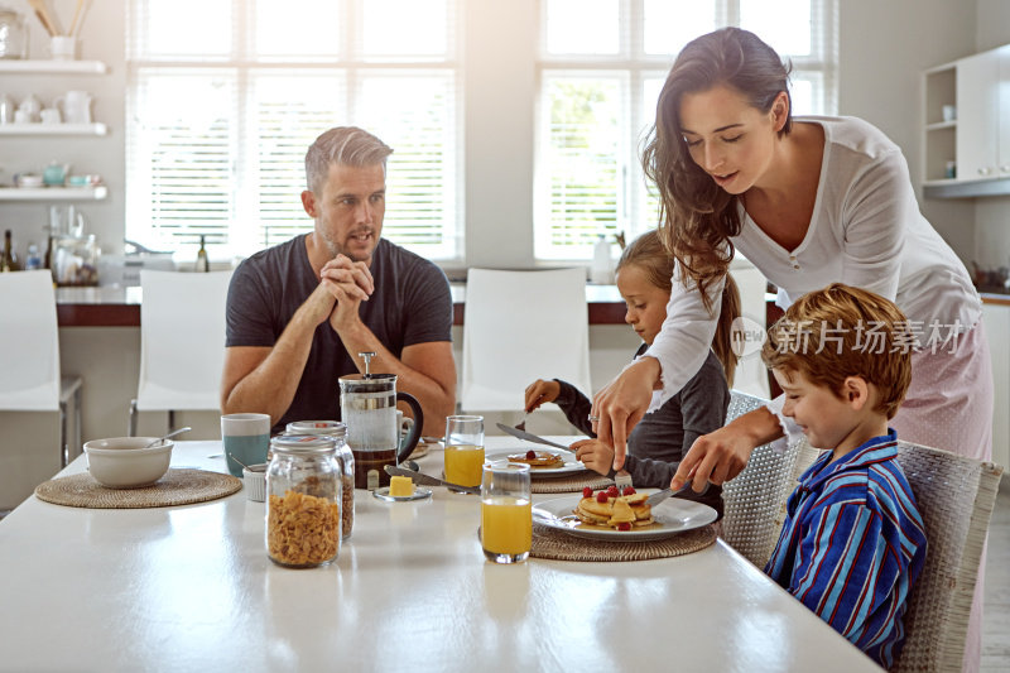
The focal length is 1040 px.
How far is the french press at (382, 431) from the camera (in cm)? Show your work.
Endpoints: (381, 373), (381, 487)
True span: about 17.5 cm
Span in pixels = 487 - 373 = 114 px
Depth = focal length * true span / span in pixels = 1040 * 17.5 / 114 = 159.6 cm
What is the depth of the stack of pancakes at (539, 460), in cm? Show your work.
Endpoints: (507, 456), (564, 464)
True span: about 9.7 cm
Span in pixels = sqrt((564 - 507)^2 + (464 - 456)^2) = 58 px
Depth = focal length * true span / span in pixels = 1040 * 9.7 / 58 = 173.9 cm
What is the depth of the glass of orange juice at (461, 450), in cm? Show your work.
Endpoints: (464, 414), (464, 486)
True span: about 11.3 cm
Span in pixels = 486 - 414 = 72 px
Depth = focal length * true span / span in pixels = 1040 * 11.3 / 72 = 163.2 cm
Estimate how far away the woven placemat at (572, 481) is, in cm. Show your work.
Endpoints: (531, 488), (610, 478)
True span: about 12.7 cm
Span in pixels = sqrt((610 - 531)^2 + (488 - 478)^2) = 80 px
Depth = focal length * true span / span in pixels = 1040 * 12.7 / 80 = 165.1 cm
